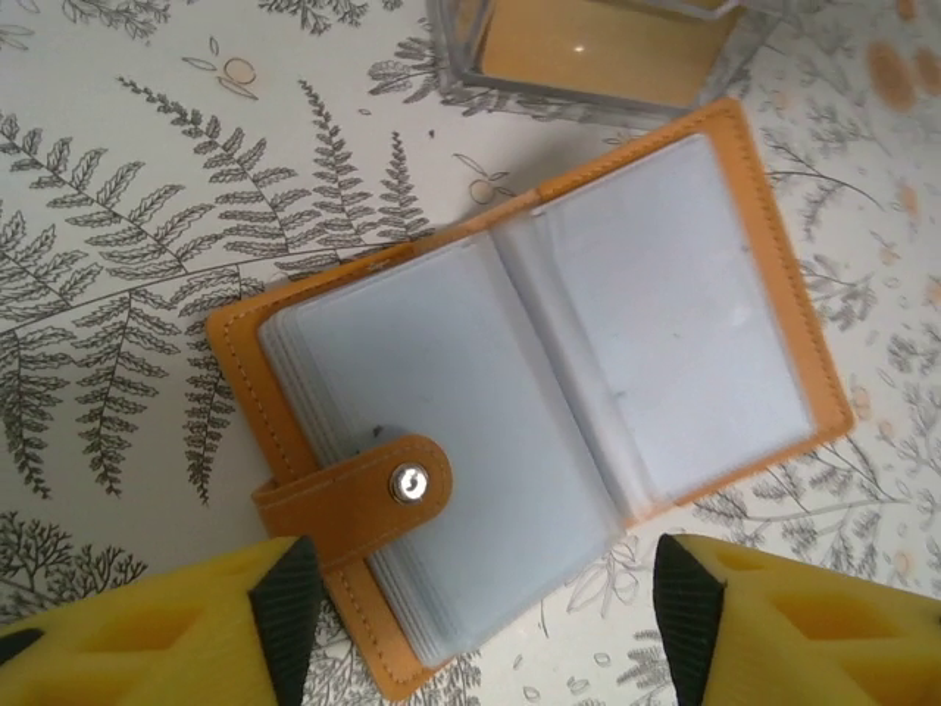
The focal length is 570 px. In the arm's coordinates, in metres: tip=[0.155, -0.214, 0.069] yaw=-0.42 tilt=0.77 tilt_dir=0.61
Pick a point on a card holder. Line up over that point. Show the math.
Card holder: at (530, 397)
Spot straight below the gripper: (401, 536)
Offset right in the picture: about 0.038 m
Offset up in the picture: about 0.035 m
Picture right, in the arm's axes = (cos(yaw), sin(yaw)) = (cos(-0.42), sin(-0.42)) = (0.913, -0.408)
Picture up, in the arm's axes = (-sin(yaw), cos(yaw)) = (0.408, 0.913)
Move = offset right * picture right + offset up * picture up = 0.038 * (0.913, -0.408) + 0.035 * (0.408, 0.913) = (0.049, 0.016) m
Goal = tip + move = (0.155, -0.214) + (0.049, 0.016) = (0.204, -0.198) m
Length of the move = sqrt(0.049^2 + 0.016^2) = 0.052 m
Lined up to begin with (within 0.02 m)? 0.052 >= 0.02, so no
